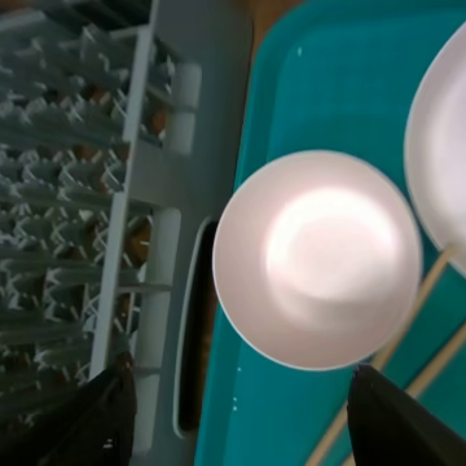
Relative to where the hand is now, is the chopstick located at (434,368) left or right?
right

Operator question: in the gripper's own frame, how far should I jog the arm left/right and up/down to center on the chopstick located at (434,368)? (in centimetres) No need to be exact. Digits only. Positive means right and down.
[11, 10]

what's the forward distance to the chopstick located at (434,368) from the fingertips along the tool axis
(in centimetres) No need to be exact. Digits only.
11

